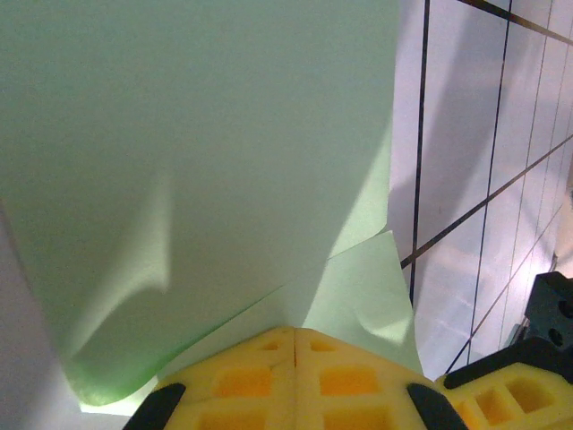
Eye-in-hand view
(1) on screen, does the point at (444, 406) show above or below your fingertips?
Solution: Below.
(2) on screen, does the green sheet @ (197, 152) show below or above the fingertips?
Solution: Above.
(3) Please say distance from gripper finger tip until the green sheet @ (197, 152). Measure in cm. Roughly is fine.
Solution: About 6 cm.
